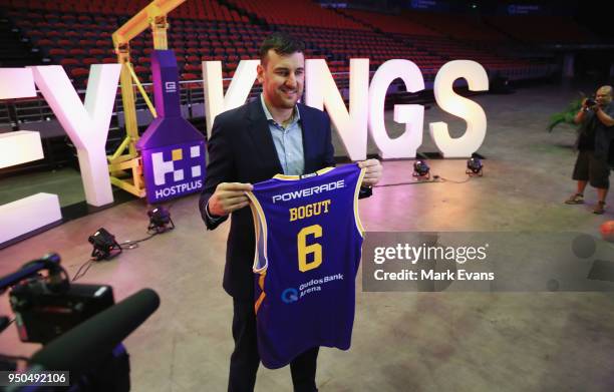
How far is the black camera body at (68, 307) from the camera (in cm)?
89.8
